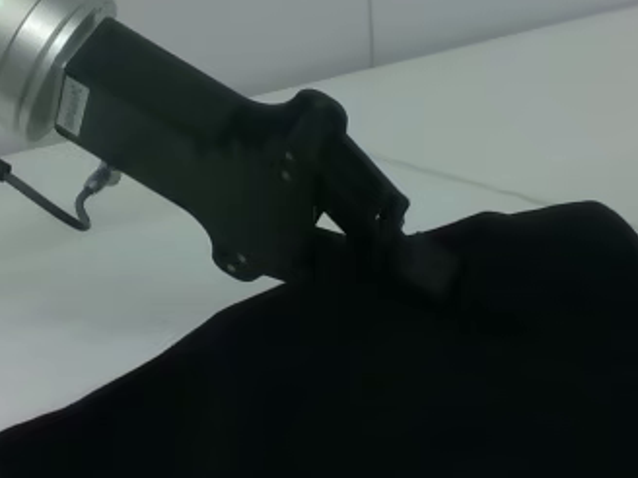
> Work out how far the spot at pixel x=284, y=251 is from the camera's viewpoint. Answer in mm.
The spot at pixel x=284, y=251 sits 431mm from the camera.
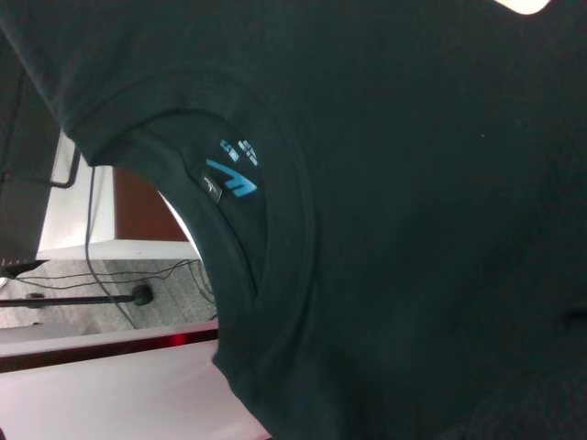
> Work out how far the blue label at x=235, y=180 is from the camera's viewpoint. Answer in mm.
The blue label at x=235, y=180 sits 313mm from the camera.
